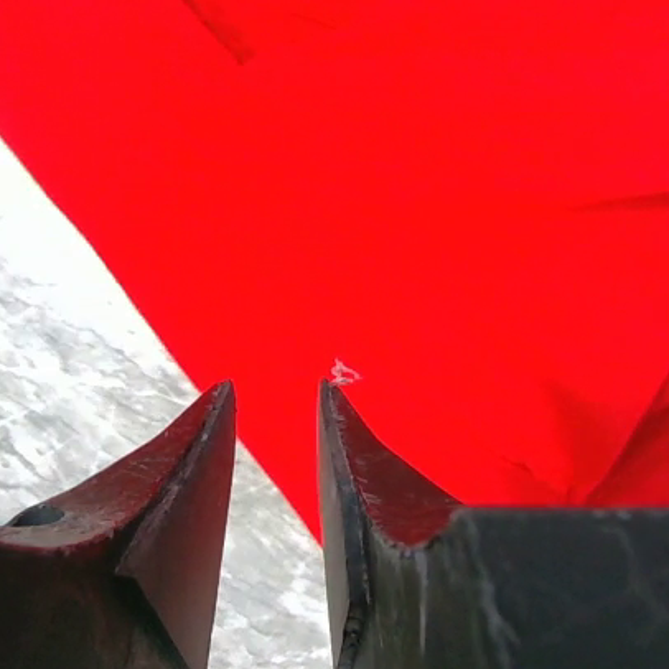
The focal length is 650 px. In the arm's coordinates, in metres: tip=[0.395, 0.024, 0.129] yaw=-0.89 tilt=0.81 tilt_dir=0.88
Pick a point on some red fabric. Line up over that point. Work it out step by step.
Red fabric: at (490, 170)
Going straight down, the gripper lands at: (342, 343)
Error right in the picture ≈ 0.054 m
Error up in the picture ≈ 0.065 m
Picture right, in the arm's axes = (cos(yaw), sin(yaw)) = (cos(-0.89), sin(-0.89)) = (0.629, -0.777)
Picture up, in the arm's axes = (-sin(yaw), cos(yaw)) = (0.777, 0.629)
Move = error right × picture right + error up × picture up = 0.054 × (0.629, -0.777) + 0.065 × (0.777, 0.629) = (0.084, -0.001) m
Target = tip + move = (0.395, 0.024) + (0.084, -0.001) = (0.479, 0.023) m
Distance to move = √(0.084² + (-0.001)²) = 0.084 m
Already lined up (within 0.02 m)? 0.084 ≥ 0.02, so no
